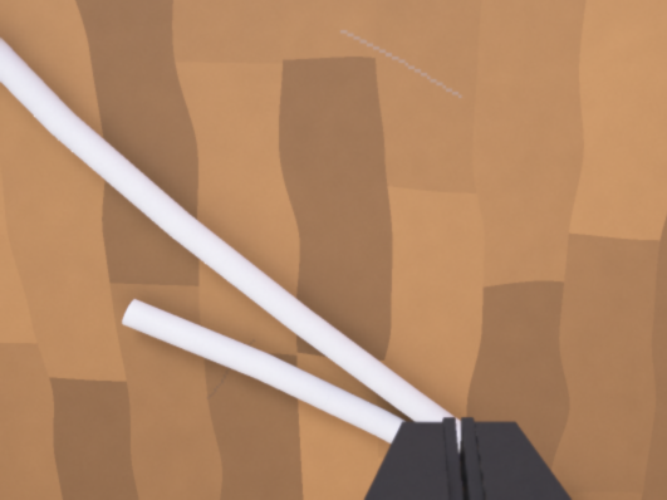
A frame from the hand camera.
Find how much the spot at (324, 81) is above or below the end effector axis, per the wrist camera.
Up 0.039 meters
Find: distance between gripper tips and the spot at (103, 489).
Around 0.132 meters
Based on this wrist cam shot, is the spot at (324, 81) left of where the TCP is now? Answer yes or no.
Yes
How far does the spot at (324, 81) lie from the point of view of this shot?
Around 0.158 meters
